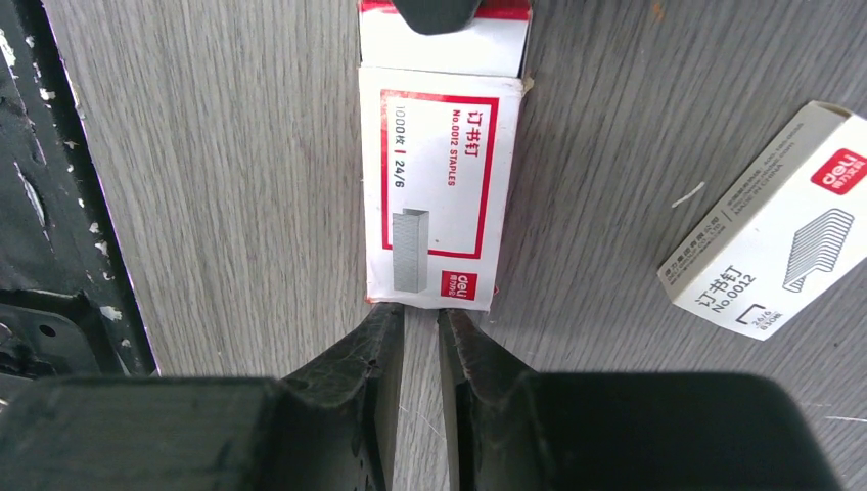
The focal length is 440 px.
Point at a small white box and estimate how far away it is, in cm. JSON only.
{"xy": [775, 244], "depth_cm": 10.5}
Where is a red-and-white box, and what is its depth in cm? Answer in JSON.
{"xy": [441, 86], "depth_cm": 9.5}
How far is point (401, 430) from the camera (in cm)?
19.1
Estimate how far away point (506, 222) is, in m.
0.130
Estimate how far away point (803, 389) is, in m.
0.150
